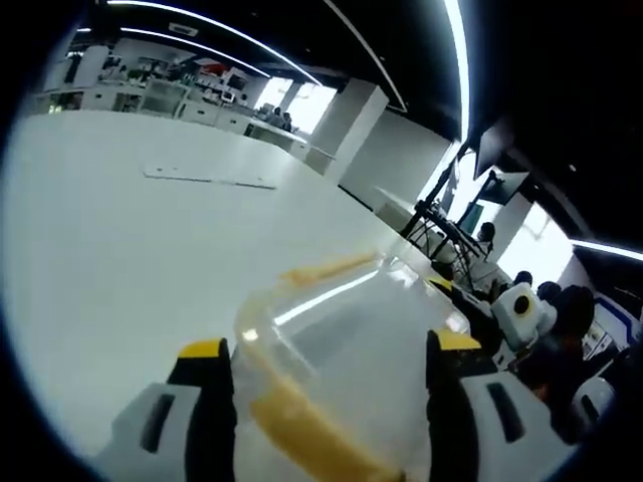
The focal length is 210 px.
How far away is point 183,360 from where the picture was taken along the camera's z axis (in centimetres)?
6.5

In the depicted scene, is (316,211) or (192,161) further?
(316,211)

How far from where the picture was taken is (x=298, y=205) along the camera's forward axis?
451 mm

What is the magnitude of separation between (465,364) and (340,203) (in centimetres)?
61.4

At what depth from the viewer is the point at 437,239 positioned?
69.52 inches

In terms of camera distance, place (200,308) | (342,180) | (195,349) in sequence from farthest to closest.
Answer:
(342,180) → (200,308) → (195,349)

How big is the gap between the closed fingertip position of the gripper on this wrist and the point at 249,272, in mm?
115

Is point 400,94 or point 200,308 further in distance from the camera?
point 400,94

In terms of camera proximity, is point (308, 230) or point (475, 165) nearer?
point (308, 230)

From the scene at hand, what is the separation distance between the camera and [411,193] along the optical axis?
454.3 cm

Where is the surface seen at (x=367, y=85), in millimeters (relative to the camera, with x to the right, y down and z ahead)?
(860, -3214, 3518)

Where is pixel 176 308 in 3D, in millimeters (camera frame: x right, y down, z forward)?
(-115, 53, 126)

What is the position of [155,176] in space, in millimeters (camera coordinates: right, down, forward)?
(-268, -99, 240)

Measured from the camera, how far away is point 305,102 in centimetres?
505.0

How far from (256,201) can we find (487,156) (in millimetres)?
972

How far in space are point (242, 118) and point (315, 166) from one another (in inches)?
89.87

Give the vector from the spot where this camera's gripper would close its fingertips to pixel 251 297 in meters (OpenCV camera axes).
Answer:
(-0.066, 0.003, 0.056)

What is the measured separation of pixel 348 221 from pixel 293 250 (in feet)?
0.903

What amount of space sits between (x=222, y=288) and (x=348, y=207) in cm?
53.4

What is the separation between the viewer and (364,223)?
604mm

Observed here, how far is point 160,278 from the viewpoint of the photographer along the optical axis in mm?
136

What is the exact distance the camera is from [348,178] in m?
5.242

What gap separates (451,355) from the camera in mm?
70

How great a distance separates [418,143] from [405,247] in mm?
4793

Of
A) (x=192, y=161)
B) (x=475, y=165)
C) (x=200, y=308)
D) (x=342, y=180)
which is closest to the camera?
(x=200, y=308)

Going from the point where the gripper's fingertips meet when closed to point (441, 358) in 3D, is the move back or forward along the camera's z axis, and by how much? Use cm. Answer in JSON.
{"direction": "back", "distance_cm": 5.3}

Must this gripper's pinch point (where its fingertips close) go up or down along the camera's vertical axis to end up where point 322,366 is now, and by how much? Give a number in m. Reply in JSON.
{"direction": "down", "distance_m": 0.052}
